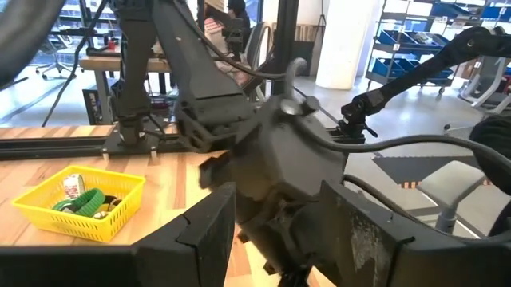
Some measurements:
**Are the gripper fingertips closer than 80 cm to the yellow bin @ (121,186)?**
Yes.

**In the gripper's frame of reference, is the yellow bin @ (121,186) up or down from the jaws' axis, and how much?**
Down by 17.4 cm.

